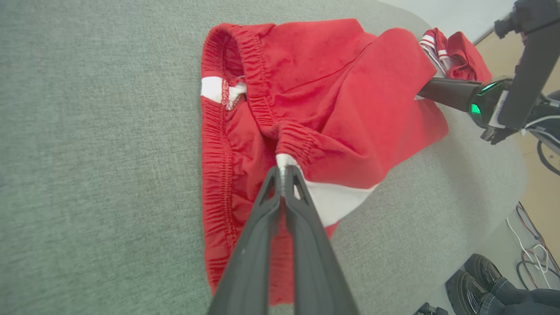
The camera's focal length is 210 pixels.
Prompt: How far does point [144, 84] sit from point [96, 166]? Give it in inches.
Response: 2.6 in

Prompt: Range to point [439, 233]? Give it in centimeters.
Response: 22.2 cm

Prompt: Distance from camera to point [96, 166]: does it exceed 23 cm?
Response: No

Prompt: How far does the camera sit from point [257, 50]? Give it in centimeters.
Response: 15.7 cm

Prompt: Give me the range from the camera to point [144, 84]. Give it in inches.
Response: 5.7 in

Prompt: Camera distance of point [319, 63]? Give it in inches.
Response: 7.3 in

